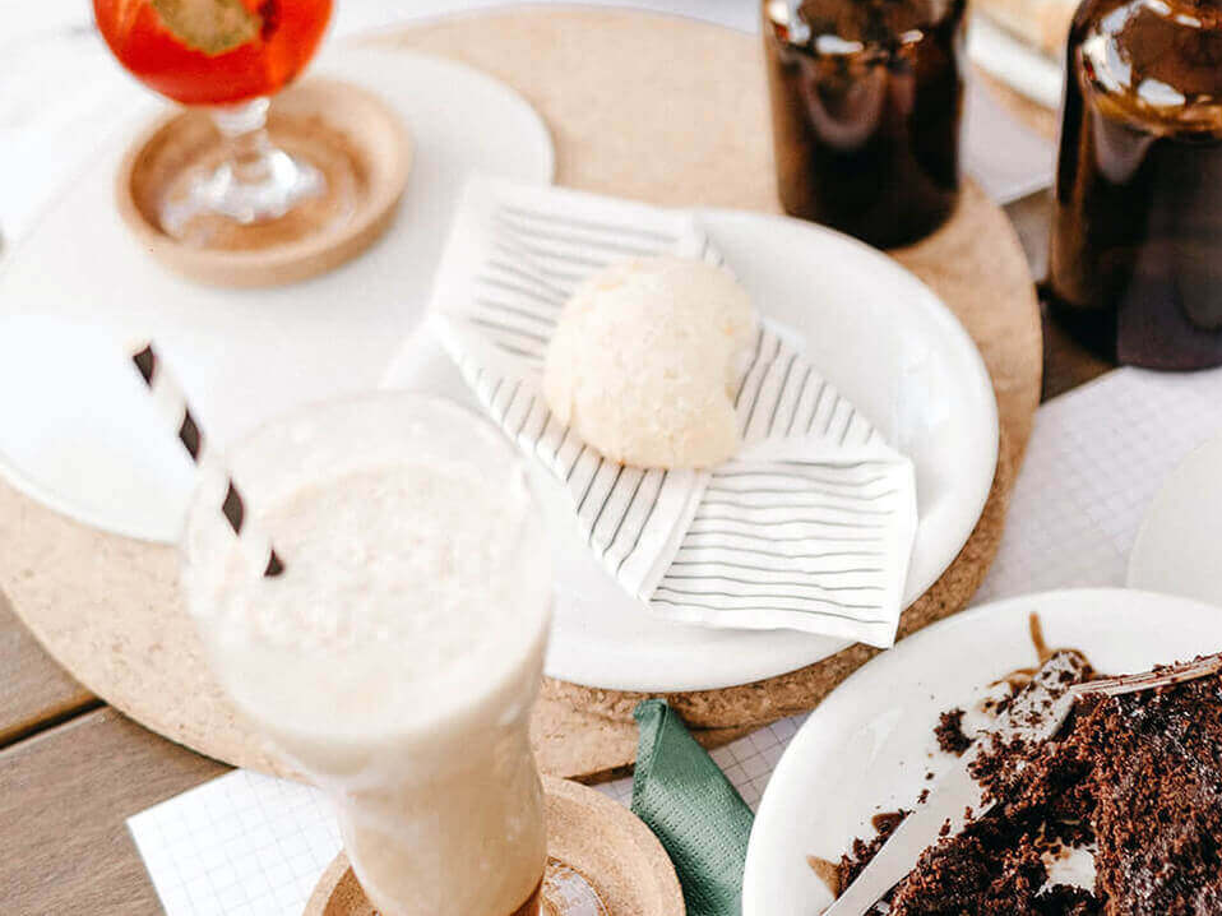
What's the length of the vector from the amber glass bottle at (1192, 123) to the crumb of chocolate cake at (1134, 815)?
Around 21.7 cm.
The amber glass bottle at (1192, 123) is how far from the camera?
Around 74.1 cm.
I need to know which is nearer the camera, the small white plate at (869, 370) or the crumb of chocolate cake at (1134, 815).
The crumb of chocolate cake.
